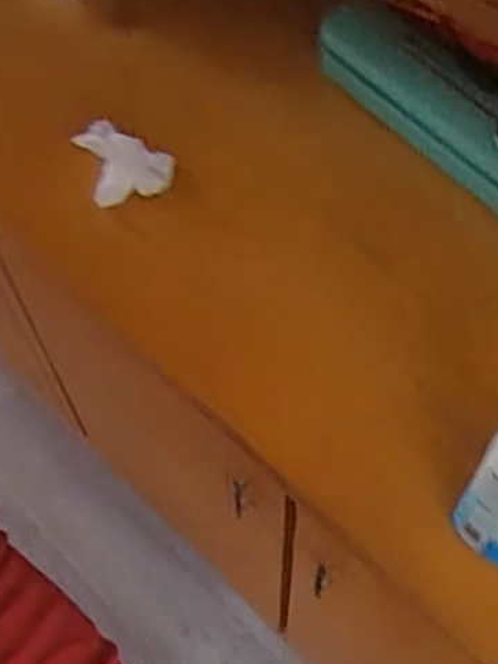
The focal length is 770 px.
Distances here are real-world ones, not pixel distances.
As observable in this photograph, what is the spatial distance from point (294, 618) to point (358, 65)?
79.1cm

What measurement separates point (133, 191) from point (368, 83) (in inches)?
9.78

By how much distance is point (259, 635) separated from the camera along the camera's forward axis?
1193 millimetres

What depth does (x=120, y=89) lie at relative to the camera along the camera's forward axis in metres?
0.92

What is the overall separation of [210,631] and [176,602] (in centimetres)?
8.1

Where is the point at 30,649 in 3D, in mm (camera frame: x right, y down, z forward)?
(-103, 150, 342)

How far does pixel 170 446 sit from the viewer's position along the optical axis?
113.3 centimetres

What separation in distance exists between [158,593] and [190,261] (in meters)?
0.75

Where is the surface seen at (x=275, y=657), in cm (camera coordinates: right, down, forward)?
(4.3, 53.4, 118.4)

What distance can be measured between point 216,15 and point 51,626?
78.8 centimetres

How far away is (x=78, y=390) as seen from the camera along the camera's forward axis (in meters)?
1.15

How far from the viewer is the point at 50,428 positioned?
5.095 ft

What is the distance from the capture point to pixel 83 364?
1077 millimetres

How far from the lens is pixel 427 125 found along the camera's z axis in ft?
2.45

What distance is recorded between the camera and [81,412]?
1.21 m

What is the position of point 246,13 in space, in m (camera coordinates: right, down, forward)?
(-0.002, -0.350, 0.945)

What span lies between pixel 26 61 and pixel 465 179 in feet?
1.83

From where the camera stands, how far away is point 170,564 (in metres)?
1.30
